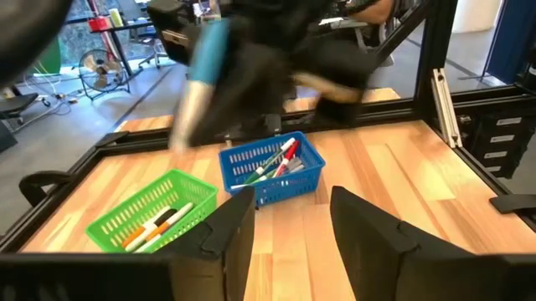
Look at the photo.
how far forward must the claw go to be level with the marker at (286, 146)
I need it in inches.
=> 13.9 inches
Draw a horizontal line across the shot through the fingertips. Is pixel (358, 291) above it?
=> No
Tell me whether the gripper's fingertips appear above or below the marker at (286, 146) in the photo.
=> Below
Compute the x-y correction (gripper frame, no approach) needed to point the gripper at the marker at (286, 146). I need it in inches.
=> Right: 0.7 inches, down: 3.8 inches
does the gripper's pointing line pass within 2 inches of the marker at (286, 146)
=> No
